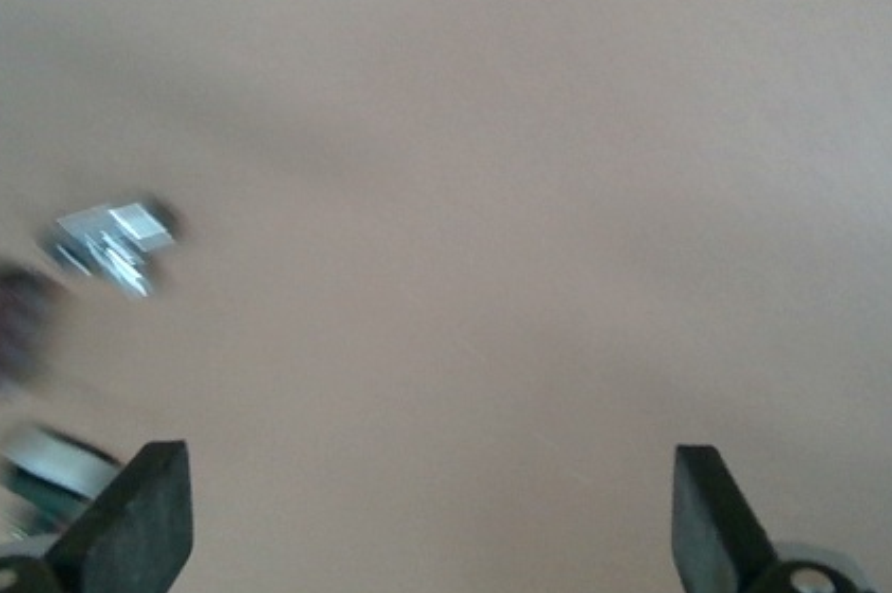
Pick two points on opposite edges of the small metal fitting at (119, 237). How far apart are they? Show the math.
True size ≈ 5.2 cm
Edge pixels: (61, 216), (156, 251)
Size in pixels = √((156 - 61)² + (251 - 216)²) = 101 px
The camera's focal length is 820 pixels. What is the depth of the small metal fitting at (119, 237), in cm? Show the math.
Distance from the camera = focal length · true size / size in pixels = 820 · 5.2 / 101 = 42.2 cm
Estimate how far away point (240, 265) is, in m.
0.41
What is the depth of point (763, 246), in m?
0.40
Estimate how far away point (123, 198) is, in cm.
41.0
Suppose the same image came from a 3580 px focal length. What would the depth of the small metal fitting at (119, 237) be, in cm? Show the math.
Distance from the camera = focal length · true size / size in pixels = 3580 · 5.2 / 101 = 184.3 cm
